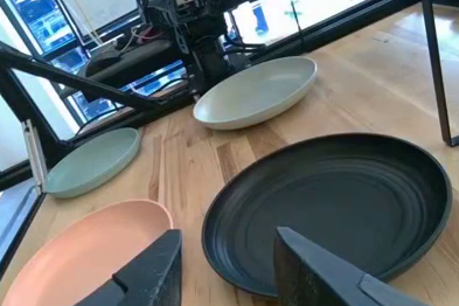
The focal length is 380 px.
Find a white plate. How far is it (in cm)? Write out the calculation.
Location: (251, 97)
Opposite edges: (197, 120), (316, 69)
Size in the image = √((316 − 197)² + (120 − 69)²) = 129 px
True size ≈ 19.0 cm
Distance from the camera = focal length × true size / size in the image = 380 × 19.0 / 129 = 56.0 cm
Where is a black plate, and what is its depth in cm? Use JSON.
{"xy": [353, 188], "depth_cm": 33.8}
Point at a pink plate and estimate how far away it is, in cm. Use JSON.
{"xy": [77, 261], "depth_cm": 44.8}
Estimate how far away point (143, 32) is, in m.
1.144
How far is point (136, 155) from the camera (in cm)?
63.5
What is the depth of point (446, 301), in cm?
22.9
